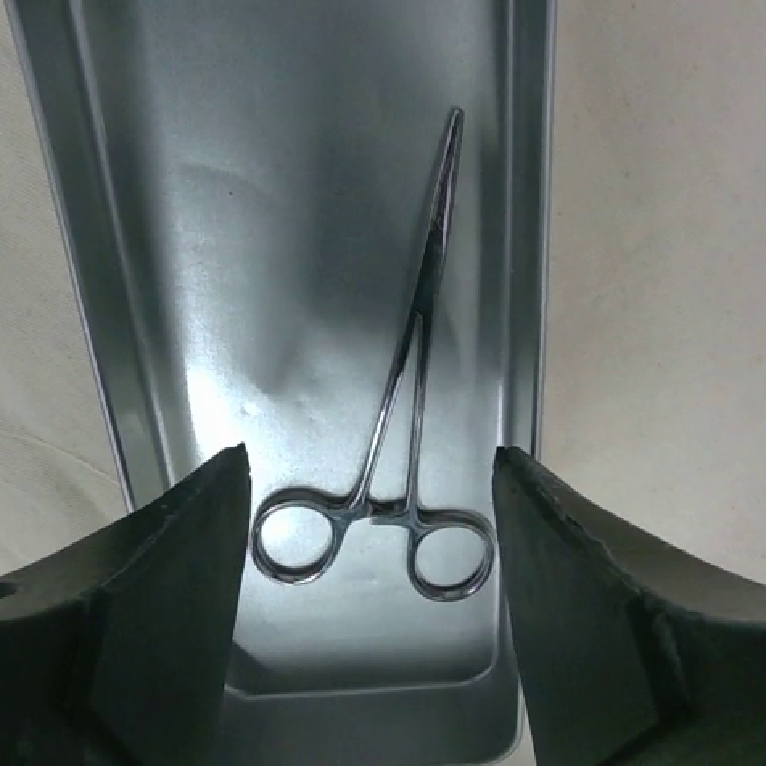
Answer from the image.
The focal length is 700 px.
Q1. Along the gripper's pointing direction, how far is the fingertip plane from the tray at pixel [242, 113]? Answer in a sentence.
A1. Measured along the approach axis, the fingertips are short of the tray at pixel [242, 113] by 0.051 metres.

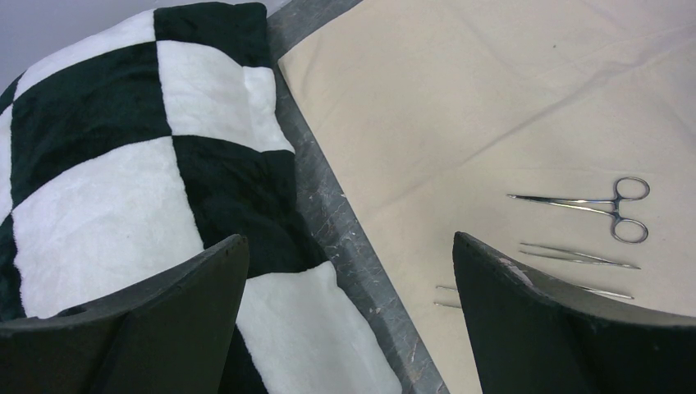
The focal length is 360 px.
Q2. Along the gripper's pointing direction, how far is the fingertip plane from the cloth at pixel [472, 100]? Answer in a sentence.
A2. Measured along the approach axis, the fingertips are short of the cloth at pixel [472, 100] by 0.275 metres.

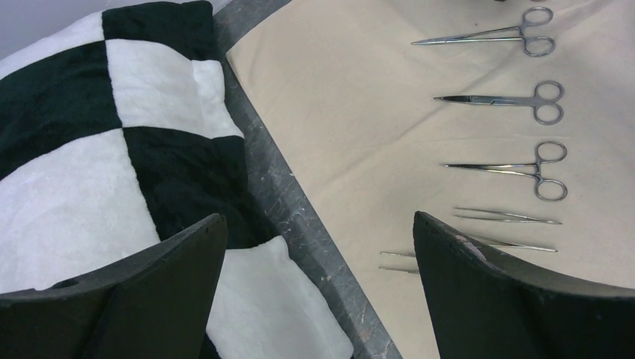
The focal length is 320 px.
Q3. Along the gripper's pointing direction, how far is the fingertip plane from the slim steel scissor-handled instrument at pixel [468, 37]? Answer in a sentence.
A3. Measured along the approach axis, the fingertips are short of the slim steel scissor-handled instrument at pixel [468, 37] by 0.315 metres.

